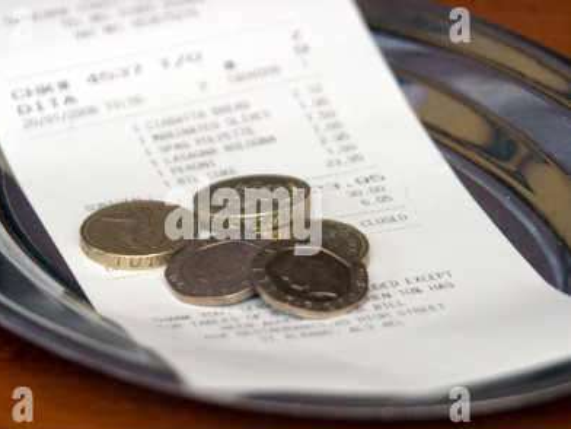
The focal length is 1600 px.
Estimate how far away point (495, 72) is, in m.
0.349
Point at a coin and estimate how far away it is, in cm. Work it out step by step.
Location: (308, 280)
Edges: (251, 270), (366, 292)
Size in the image = √((366 − 251)² + (292 − 270)²) = 117 px
Actual size ≈ 2.1 cm
Depth = focal length × actual size ÷ size in the image = 1600 × 2.1 ÷ 117 = 28.7 cm
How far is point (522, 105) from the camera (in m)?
0.338
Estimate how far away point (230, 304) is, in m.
0.289
